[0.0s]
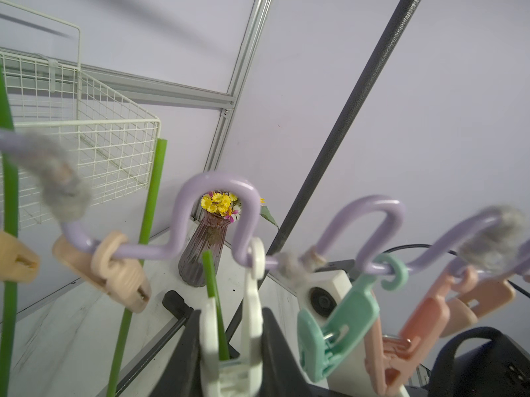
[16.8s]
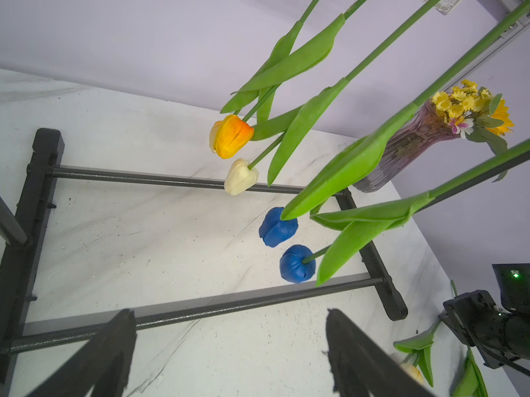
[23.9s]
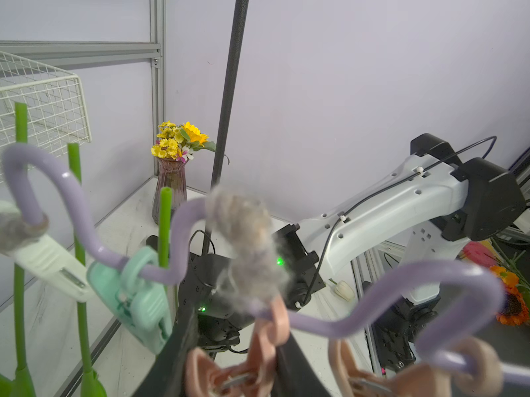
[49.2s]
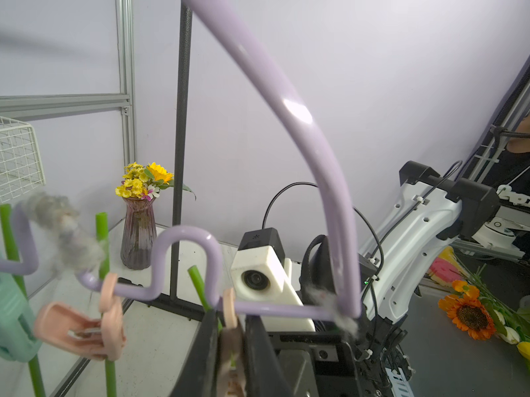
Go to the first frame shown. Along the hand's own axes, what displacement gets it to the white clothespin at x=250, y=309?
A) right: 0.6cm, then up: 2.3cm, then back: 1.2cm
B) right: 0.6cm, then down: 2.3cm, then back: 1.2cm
A
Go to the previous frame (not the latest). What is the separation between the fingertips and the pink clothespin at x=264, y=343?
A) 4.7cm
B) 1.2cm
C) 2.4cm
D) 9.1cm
C
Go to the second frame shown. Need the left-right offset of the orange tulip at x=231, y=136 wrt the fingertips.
left: 0.1cm
